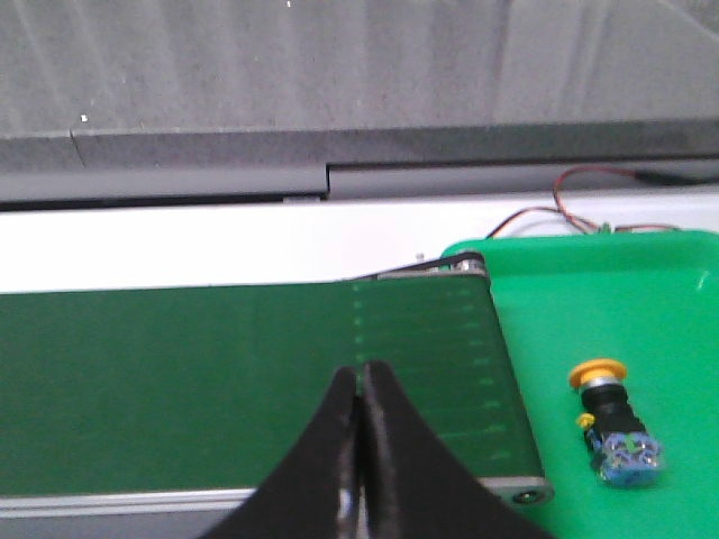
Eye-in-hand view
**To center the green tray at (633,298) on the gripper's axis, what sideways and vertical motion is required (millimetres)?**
right by 220, down by 120

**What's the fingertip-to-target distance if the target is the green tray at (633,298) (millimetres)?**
404

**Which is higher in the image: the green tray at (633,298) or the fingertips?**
the green tray at (633,298)

